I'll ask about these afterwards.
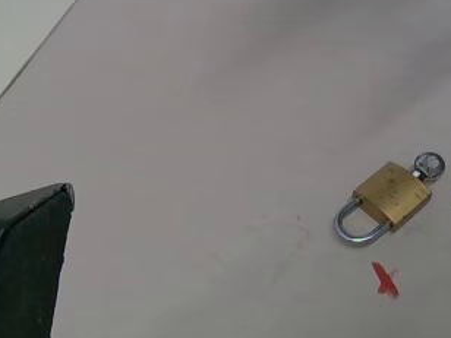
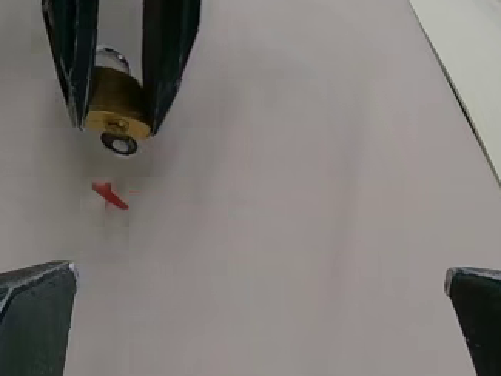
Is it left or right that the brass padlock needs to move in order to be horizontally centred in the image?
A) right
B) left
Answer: A)
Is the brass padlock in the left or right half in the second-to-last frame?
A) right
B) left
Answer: A)
